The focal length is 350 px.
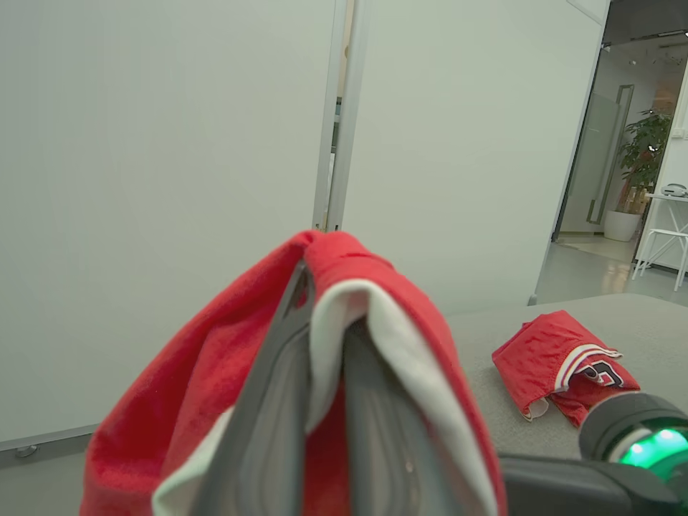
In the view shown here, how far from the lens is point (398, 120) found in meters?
0.875

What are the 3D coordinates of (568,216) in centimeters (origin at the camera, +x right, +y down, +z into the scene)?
(278.6, -52.4, 451.5)

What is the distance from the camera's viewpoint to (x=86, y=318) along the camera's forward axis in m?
0.620

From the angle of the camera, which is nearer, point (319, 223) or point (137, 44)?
point (137, 44)

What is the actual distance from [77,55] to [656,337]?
1.237 meters

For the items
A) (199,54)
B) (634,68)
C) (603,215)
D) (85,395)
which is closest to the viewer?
(199,54)

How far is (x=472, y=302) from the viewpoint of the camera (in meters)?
1.257

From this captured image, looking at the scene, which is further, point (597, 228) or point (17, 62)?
point (597, 228)

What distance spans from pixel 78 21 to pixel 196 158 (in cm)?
27.4

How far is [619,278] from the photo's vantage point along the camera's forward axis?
316.6 cm

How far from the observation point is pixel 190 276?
2.320 ft

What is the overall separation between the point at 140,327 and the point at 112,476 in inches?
26.53

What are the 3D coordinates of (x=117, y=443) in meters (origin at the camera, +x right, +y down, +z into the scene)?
(-0.070, 0.058, 0.102)

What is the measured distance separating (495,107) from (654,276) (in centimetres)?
338.5

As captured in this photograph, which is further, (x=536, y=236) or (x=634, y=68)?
(x=634, y=68)

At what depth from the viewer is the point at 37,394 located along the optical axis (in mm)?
609

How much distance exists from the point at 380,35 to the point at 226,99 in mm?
389

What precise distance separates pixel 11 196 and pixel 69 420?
1.484ft

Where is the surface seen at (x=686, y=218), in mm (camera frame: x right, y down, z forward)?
(2992, -342, 3158)

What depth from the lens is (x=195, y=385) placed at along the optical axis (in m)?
0.099

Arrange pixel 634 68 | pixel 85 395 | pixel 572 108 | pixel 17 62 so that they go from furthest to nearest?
pixel 634 68 > pixel 572 108 > pixel 85 395 > pixel 17 62

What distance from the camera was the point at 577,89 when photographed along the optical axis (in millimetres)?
1230

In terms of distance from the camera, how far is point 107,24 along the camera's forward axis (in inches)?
20.05
